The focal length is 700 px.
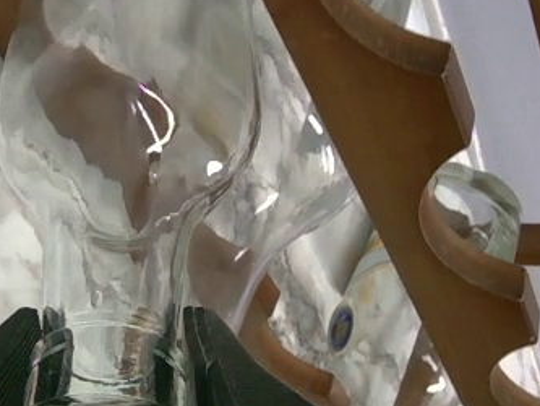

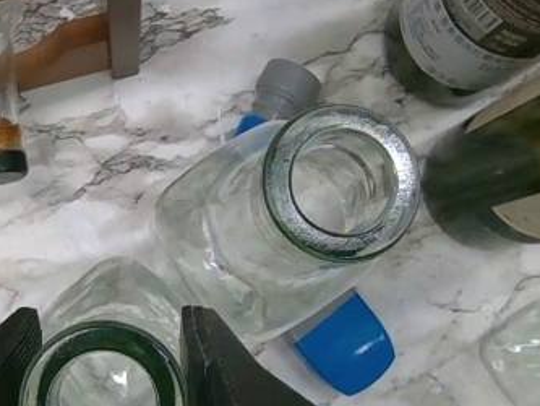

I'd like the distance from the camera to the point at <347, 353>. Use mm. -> 366
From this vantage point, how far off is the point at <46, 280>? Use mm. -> 363
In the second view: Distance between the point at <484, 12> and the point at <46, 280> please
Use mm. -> 245
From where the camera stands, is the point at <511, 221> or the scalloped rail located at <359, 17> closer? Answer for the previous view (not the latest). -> scalloped rail located at <359, 17>
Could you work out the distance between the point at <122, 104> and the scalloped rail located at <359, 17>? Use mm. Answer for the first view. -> 78
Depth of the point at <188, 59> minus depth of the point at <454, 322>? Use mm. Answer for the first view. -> -119
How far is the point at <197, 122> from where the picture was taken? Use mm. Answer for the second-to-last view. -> 148
